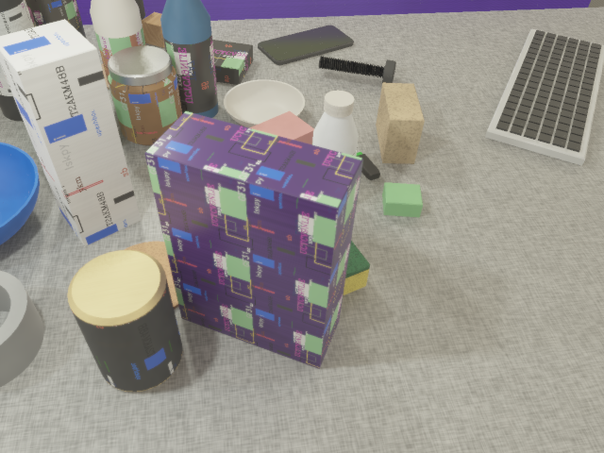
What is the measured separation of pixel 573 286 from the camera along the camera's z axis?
565 mm

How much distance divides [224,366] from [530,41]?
0.788 m

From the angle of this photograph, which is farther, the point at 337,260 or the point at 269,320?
the point at 269,320

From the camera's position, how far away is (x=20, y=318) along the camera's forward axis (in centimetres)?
45.7

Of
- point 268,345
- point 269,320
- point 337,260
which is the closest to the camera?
point 337,260

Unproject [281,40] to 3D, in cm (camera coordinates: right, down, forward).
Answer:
(-3.5, -31.9, 90.9)

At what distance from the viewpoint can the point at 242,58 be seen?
822 mm

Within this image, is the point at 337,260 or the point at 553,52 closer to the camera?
the point at 337,260

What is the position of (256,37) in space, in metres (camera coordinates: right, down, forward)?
(-0.080, -0.332, 0.931)

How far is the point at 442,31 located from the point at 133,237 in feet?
2.266

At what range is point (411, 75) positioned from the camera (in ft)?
2.813

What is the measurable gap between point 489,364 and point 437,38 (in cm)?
65.7

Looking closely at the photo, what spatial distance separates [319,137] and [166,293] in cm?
23.7

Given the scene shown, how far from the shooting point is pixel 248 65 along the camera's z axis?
851mm

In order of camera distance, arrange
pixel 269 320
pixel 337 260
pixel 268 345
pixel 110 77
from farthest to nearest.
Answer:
1. pixel 110 77
2. pixel 268 345
3. pixel 269 320
4. pixel 337 260

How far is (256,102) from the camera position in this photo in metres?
0.777

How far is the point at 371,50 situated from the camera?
2.992 ft

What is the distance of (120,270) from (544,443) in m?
0.377

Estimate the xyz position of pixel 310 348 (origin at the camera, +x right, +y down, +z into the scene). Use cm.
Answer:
(0.8, 10.7, 46.7)

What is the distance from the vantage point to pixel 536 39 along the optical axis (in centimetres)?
92.8

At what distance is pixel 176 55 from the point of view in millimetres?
676

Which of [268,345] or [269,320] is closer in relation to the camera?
[269,320]

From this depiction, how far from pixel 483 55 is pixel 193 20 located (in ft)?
1.704
